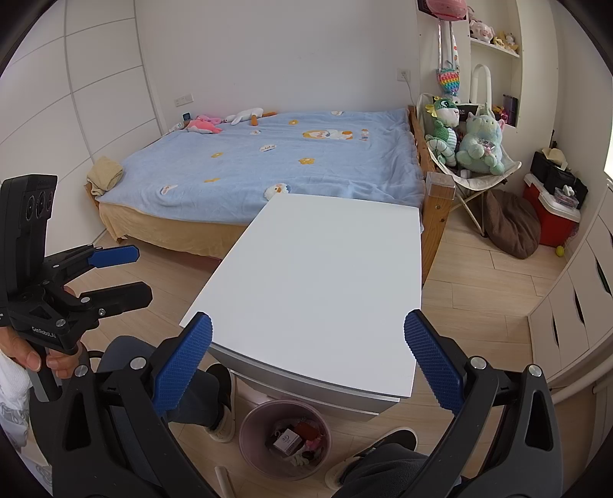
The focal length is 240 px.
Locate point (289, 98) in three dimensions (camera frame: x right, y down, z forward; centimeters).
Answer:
(-12.0, -106.8, 143.8)

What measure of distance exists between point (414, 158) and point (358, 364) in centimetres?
71.4

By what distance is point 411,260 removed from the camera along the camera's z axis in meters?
0.367

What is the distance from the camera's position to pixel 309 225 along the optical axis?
1.524ft

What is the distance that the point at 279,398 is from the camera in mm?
544

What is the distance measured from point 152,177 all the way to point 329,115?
1105 millimetres

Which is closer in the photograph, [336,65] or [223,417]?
[223,417]

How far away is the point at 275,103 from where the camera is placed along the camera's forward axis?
1.495 m

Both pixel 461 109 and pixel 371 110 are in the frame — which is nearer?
pixel 461 109

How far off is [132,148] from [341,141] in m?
2.003

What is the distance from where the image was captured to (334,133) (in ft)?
3.742

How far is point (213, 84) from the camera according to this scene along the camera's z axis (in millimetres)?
1487

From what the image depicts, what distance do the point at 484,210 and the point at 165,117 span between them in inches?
110.05

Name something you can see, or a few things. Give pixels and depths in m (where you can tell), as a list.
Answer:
- brown cushion (511, 226)
- pinkish translucent trash bin (285, 438): 0.477 m
- blue blanket (268, 161): 0.937 m
- bare white table (325, 283): 0.356 m

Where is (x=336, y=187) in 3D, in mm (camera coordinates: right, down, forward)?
(83, -163, 620)

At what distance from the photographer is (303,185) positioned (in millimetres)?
683

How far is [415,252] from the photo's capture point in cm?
37.9

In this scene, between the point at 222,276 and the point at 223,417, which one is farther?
the point at 223,417
